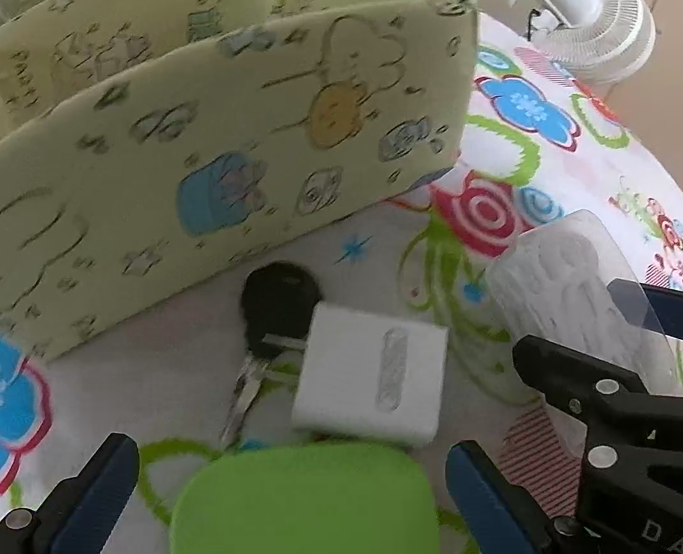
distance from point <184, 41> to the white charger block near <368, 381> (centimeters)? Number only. 21.0
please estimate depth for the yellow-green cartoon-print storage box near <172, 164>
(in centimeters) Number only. 9.3
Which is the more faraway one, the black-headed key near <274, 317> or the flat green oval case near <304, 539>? black-headed key
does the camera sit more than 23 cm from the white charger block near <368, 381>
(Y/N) N
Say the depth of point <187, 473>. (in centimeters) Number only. 11.7
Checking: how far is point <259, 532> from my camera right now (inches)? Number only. 4.1
